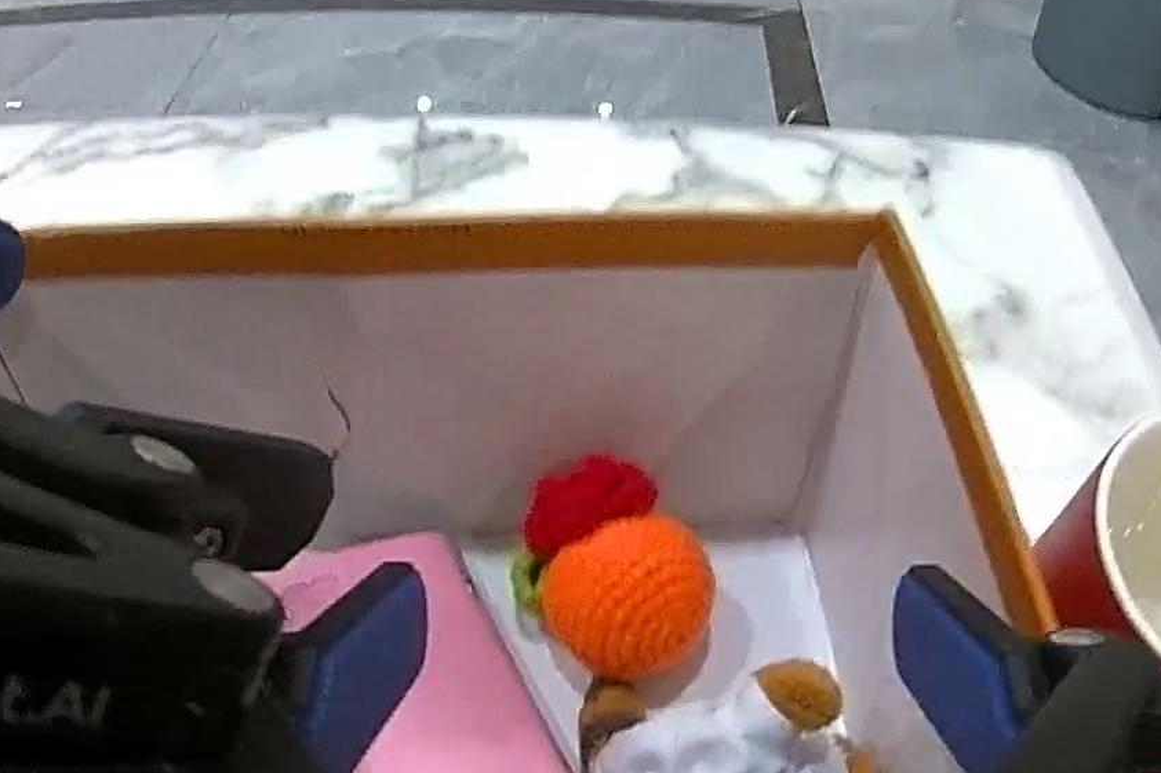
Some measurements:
the crocheted ball at (x=623, y=591)_width (m): 0.040
depth at the crocheted ball at (x=623, y=591) (m): 0.230
